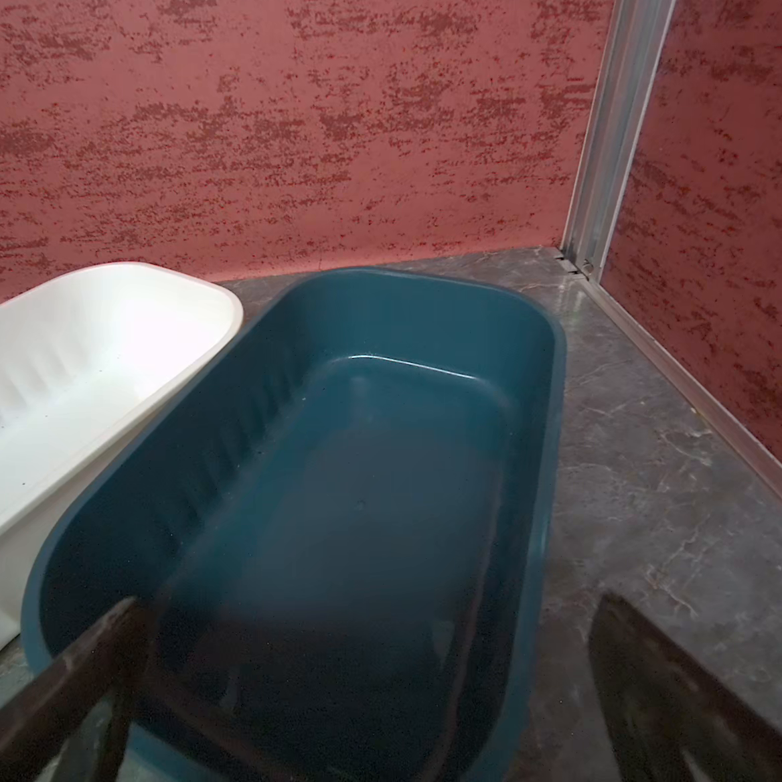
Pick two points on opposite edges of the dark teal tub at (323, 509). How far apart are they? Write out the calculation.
Real size ≈ 16.5 cm
Opposite edges: (87, 490), (543, 550)
Size in pixels = √((543 − 87)² + (550 − 490)²) = 460 px
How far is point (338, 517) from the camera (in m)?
0.228
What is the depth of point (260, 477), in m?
0.248
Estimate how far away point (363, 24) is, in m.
0.358
